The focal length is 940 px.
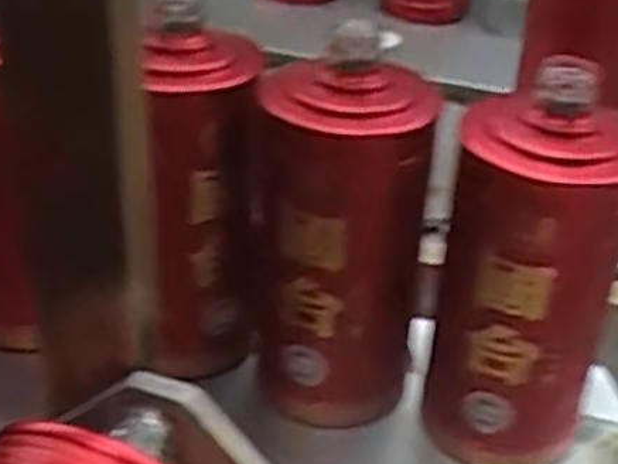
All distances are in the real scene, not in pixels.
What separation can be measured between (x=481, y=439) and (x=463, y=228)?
0.373 feet

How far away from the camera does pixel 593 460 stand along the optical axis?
1.604 ft

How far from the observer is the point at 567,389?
18.52 inches

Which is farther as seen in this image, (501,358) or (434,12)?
(434,12)

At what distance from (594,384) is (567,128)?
184mm

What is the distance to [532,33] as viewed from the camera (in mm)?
629

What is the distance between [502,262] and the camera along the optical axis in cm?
42.5

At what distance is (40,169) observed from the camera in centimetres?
57.7

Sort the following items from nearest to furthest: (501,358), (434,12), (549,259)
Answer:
(549,259) < (501,358) < (434,12)

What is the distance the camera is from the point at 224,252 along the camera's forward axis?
1.672 ft

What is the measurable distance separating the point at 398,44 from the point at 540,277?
48.3 cm

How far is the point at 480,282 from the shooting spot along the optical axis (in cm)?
44.2

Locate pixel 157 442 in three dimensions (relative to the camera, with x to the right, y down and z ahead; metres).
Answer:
(-0.052, 0.072, 0.326)

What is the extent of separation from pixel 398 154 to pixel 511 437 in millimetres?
153

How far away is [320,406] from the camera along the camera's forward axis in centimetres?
49.7

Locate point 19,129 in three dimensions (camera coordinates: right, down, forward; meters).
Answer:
(-0.152, -0.054, 0.502)

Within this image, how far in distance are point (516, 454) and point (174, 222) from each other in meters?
0.210

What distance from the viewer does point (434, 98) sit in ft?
1.452

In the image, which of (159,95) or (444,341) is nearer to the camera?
(159,95)

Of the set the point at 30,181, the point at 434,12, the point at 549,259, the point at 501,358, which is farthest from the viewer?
the point at 434,12

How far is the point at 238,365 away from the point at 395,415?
0.321 feet

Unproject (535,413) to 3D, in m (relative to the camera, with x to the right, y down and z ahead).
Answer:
(0.112, 0.090, 0.465)

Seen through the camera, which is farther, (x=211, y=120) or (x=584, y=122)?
(x=211, y=120)
